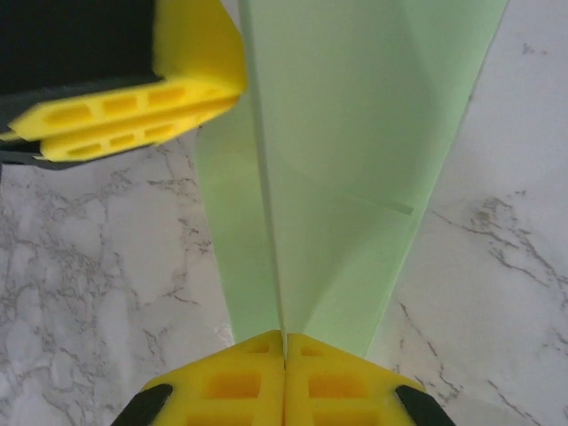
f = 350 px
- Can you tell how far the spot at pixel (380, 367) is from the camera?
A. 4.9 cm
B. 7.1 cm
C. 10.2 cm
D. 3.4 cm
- B
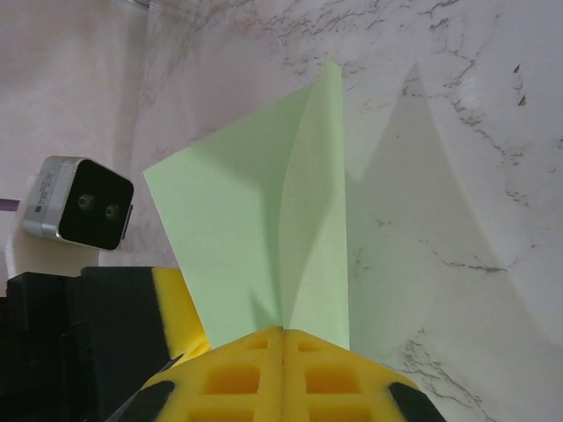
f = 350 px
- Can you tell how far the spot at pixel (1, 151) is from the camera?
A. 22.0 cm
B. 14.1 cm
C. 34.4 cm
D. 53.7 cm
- D
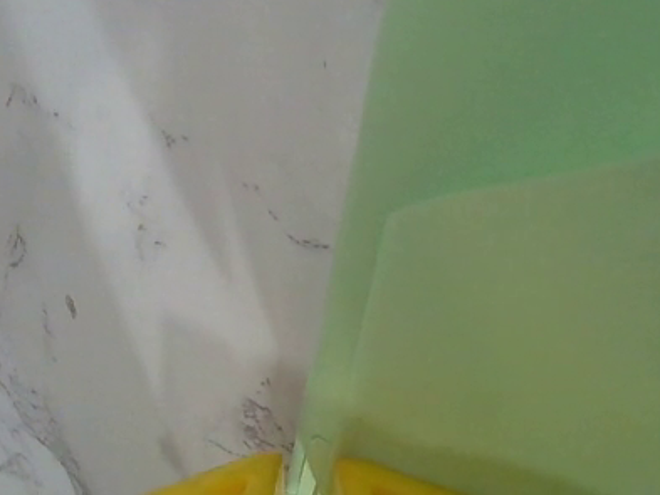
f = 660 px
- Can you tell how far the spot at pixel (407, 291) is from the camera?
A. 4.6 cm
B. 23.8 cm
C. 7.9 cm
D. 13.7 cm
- C
